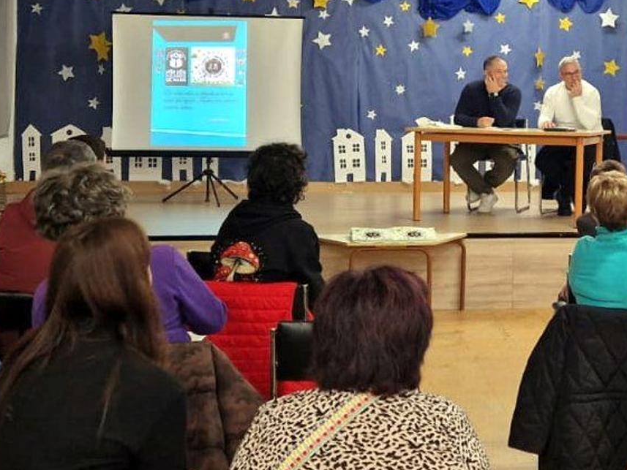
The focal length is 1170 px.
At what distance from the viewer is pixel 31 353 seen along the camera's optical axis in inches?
79.4

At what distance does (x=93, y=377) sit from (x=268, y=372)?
2056 millimetres

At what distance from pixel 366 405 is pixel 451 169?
8.65 meters

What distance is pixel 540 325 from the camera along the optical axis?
667 centimetres

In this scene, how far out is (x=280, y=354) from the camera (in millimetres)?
3489

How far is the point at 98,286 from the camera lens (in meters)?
2.04

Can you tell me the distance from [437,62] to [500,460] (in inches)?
283

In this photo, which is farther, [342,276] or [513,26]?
[513,26]

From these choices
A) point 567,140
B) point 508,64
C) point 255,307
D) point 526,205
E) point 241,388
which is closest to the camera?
point 241,388

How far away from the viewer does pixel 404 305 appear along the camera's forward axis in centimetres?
198

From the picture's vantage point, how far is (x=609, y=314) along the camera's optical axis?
3250mm

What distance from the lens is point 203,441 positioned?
2.95 m

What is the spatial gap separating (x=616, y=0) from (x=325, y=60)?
112 inches

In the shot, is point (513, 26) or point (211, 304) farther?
point (513, 26)

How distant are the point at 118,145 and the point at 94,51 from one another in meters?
1.03

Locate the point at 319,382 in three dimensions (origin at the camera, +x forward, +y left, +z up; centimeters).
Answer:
(198, -1, -25)

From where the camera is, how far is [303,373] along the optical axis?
137 inches

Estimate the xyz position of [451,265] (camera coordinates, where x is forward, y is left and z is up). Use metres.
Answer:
(7.10, -0.84, -0.19)

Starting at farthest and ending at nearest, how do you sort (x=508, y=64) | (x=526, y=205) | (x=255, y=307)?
1. (x=508, y=64)
2. (x=526, y=205)
3. (x=255, y=307)

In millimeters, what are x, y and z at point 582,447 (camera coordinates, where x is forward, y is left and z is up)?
(3251, -752, -594)

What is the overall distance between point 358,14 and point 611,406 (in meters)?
8.01

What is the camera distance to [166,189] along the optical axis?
10.6m
